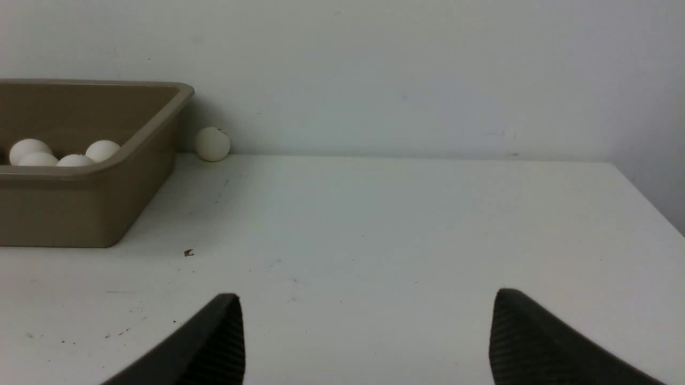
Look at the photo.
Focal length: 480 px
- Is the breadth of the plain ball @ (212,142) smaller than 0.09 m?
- yes
